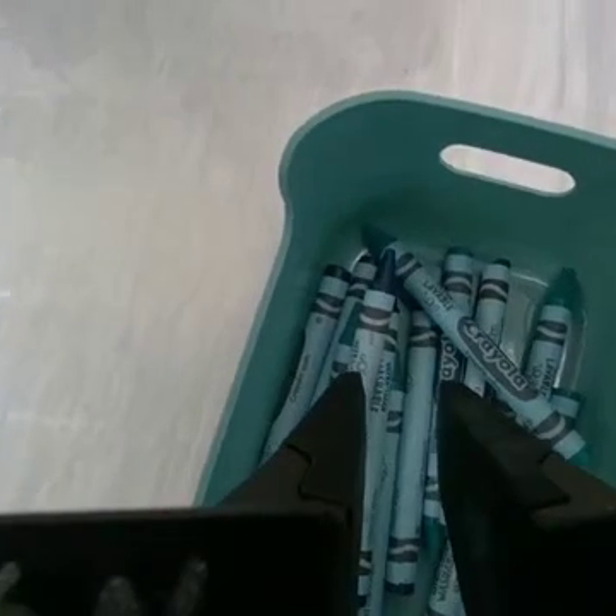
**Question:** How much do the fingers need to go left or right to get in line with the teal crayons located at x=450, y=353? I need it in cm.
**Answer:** For the fingers to line up with the teal crayons located at x=450, y=353, the hand should shift 1.9 cm right.

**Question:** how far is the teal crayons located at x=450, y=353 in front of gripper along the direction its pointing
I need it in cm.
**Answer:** The remaining forward travel before the fingers are even with the teal crayons located at x=450, y=353 is 5.4 cm.

